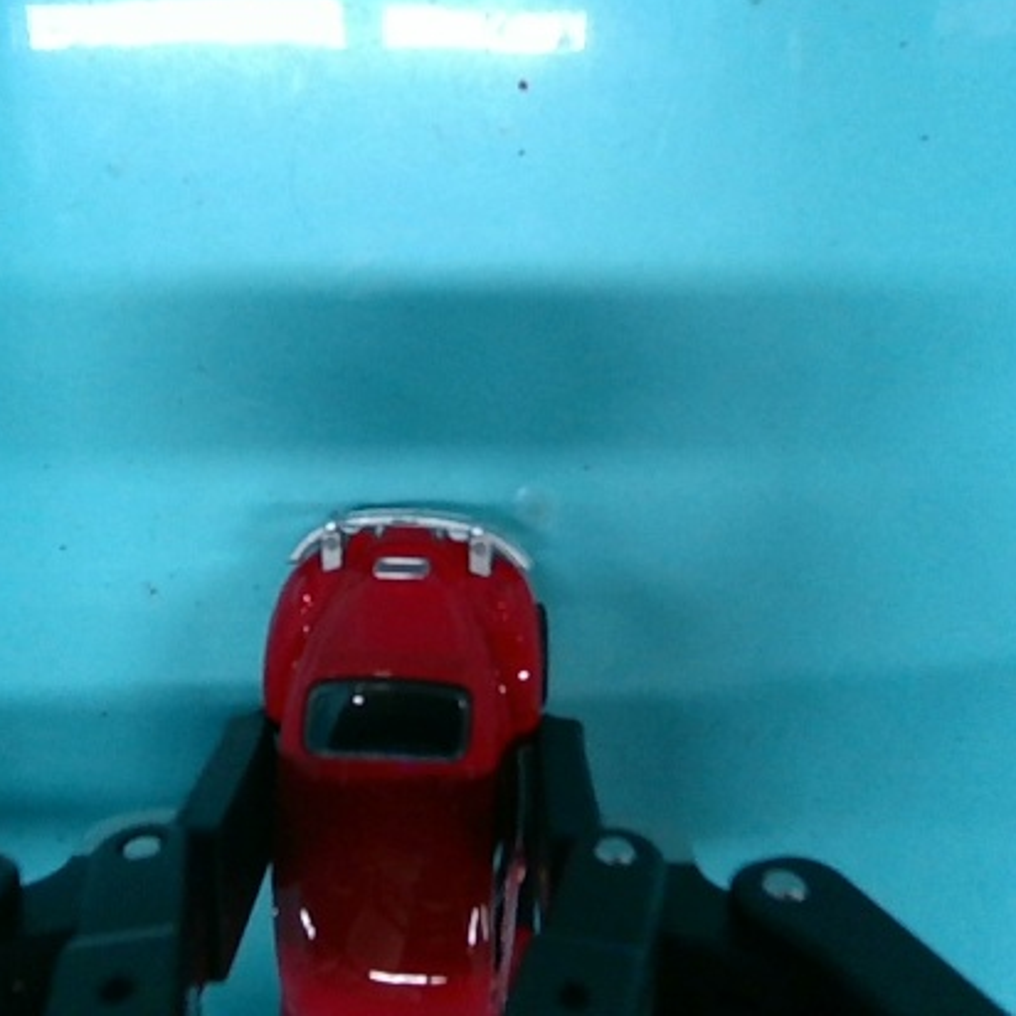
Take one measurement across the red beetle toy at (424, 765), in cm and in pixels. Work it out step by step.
Real size ≈ 3.6 cm
Edge pixels: (279, 765), (528, 765)
Apparent size = 528 - 279 = 249 px
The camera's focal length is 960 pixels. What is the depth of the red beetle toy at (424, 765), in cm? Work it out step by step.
Distance from the camera = focal length * real size / apparent size = 960 * 3.6 / 249 = 13.9 cm
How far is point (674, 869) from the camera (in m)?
0.12
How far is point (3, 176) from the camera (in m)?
0.15
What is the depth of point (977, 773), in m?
0.18
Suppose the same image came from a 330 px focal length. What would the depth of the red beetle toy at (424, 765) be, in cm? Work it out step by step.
Distance from the camera = focal length * real size / apparent size = 330 * 3.6 / 249 = 4.8 cm
